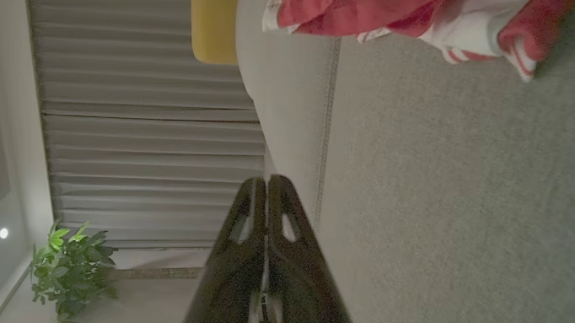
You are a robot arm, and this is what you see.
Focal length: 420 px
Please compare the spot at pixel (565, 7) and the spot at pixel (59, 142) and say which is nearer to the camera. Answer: spot at pixel (565, 7)
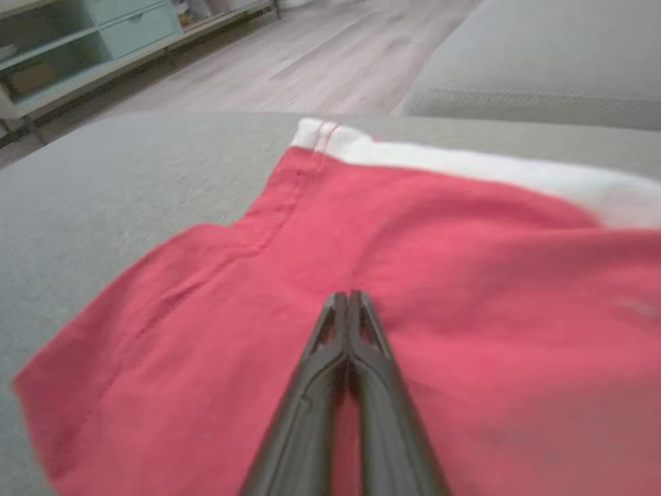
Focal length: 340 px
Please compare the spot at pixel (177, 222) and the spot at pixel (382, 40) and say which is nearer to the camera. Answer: spot at pixel (177, 222)
